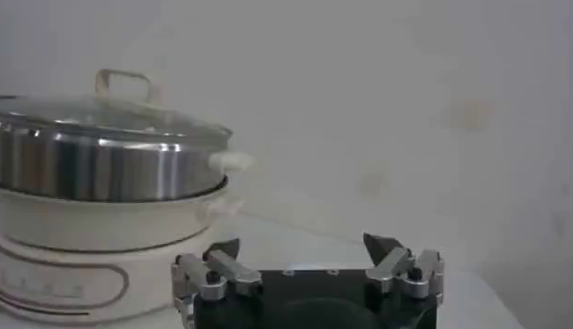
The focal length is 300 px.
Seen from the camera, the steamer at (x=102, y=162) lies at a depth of 29.2 centimetres.
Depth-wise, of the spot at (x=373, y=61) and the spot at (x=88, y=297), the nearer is the spot at (x=88, y=297).
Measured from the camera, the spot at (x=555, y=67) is 53.3 centimetres away.
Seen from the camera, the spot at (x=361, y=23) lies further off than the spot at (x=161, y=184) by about 28.3 centimetres.
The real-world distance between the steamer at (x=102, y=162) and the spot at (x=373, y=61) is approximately 52.1 centimetres.
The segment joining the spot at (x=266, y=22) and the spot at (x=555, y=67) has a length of 55.6 centimetres.
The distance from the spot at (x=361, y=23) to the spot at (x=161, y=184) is 50.4 centimetres.
